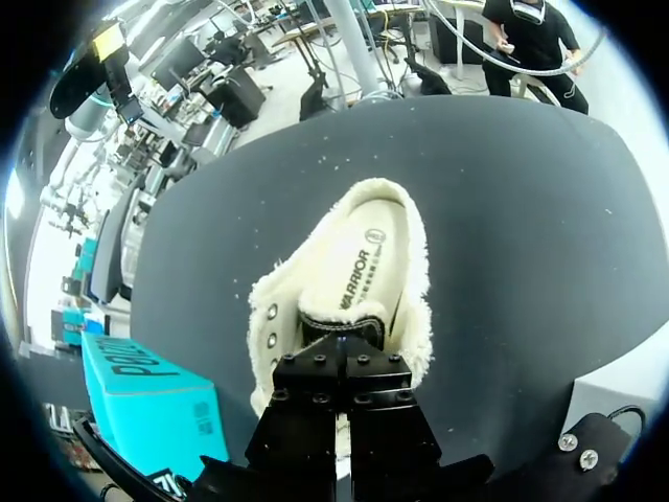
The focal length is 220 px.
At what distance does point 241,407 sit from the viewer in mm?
195

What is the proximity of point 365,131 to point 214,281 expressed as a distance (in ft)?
0.906

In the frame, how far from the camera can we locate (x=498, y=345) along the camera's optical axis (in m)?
0.139

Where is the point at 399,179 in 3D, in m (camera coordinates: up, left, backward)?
(0.080, -0.060, -0.211)

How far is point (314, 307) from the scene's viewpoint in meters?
0.122

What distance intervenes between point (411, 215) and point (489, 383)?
0.154m

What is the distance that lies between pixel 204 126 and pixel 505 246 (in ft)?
7.132

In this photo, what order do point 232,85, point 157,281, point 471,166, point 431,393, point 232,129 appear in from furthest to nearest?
point 232,129 > point 232,85 > point 157,281 > point 471,166 > point 431,393

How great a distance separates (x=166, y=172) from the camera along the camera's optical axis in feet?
5.419

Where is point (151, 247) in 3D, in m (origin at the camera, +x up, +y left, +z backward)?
(0.023, 0.449, -0.379)

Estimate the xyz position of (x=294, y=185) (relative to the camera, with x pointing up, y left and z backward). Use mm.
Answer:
(87, 57, -256)

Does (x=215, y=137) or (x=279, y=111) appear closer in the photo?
(x=215, y=137)

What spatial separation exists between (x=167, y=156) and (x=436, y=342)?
2557mm

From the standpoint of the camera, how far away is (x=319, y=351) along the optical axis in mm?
90

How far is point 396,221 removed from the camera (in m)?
0.166

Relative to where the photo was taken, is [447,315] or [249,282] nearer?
[447,315]

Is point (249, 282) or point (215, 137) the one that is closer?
point (249, 282)

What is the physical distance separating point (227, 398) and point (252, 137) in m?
1.998

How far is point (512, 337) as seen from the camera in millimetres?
136

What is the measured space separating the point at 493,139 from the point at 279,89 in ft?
8.298

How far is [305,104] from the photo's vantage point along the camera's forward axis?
824 mm

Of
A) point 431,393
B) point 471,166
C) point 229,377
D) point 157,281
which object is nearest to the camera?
point 431,393

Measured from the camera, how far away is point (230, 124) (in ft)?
5.669
